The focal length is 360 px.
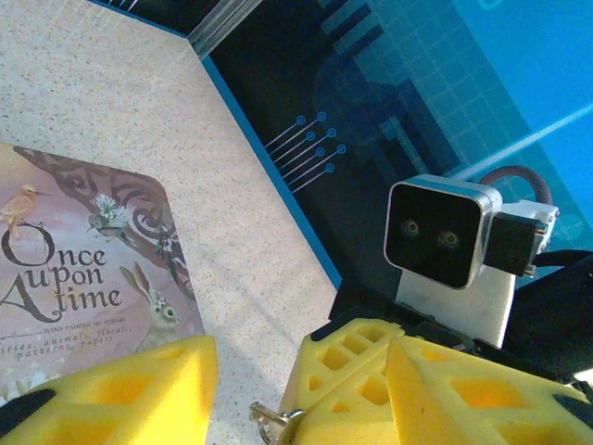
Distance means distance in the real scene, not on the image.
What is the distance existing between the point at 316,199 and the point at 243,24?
1.258 feet

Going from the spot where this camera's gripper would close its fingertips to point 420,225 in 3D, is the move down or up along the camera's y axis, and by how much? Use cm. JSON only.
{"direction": "up", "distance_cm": 3.3}

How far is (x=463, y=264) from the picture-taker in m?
0.151

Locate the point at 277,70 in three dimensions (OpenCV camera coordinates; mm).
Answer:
(-38, -300, 715)

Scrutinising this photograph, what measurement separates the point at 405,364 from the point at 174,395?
0.048 metres

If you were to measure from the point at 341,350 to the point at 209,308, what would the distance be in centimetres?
29.7

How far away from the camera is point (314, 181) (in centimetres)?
73.2

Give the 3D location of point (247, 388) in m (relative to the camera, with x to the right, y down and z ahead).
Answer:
(-0.053, 0.182, 0.392)

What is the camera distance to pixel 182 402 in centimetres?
7.1

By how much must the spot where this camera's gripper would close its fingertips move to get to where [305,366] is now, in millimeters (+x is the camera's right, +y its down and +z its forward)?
(2, 16, 33)

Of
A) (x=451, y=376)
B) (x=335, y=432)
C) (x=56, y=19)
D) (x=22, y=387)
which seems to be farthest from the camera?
(x=56, y=19)

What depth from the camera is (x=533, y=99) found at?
56.4 cm

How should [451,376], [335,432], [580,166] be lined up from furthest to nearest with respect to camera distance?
[580,166] > [335,432] > [451,376]

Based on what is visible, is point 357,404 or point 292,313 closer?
point 357,404

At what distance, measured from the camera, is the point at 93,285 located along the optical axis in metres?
0.222

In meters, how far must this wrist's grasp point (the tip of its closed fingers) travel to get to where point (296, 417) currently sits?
0.027

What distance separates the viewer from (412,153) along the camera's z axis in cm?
65.1

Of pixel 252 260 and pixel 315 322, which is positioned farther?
pixel 315 322

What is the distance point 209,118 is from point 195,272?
0.310 metres

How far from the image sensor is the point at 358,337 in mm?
143

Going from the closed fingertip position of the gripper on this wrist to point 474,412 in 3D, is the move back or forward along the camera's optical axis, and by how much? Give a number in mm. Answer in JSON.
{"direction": "back", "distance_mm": 35}

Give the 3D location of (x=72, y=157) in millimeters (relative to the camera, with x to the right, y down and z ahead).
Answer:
(-223, -65, 357)

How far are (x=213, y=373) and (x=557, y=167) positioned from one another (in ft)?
2.167

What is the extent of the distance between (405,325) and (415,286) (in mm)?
24

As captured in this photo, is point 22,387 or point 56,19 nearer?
point 22,387

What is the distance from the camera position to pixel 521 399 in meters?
0.062

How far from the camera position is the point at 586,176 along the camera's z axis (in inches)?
21.96
